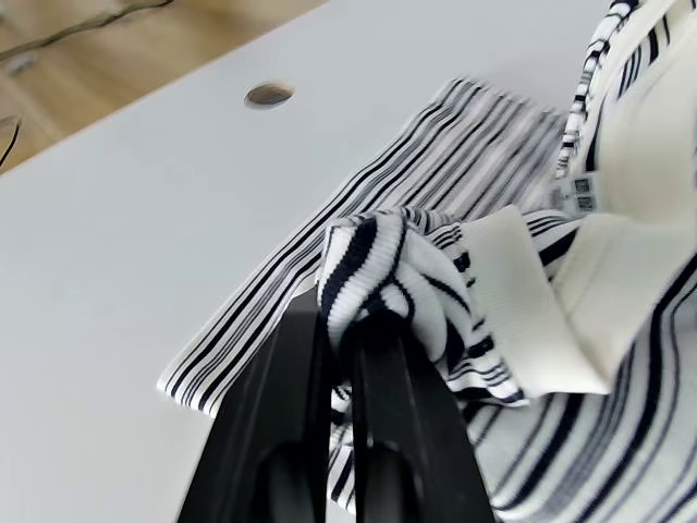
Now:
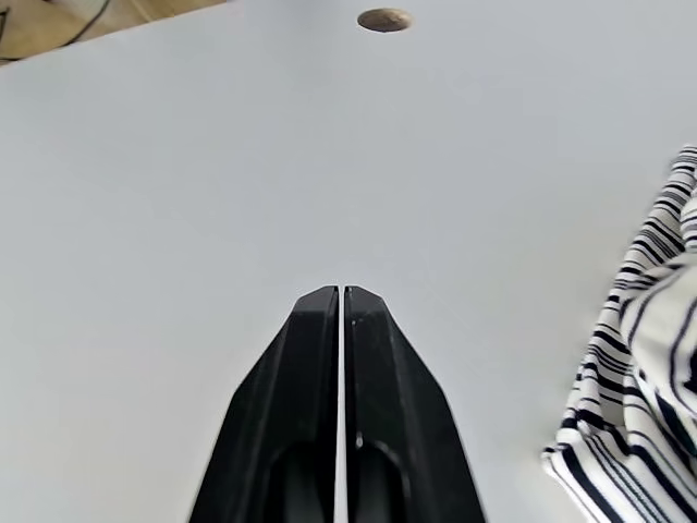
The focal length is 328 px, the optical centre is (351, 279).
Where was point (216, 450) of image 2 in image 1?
on the gripper
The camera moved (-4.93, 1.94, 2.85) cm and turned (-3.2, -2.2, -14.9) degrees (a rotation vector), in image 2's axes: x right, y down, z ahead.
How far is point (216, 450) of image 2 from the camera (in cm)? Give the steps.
Match in image 1: it moves with the camera, so can't triangulate
Depth by eye: about 5.6 cm
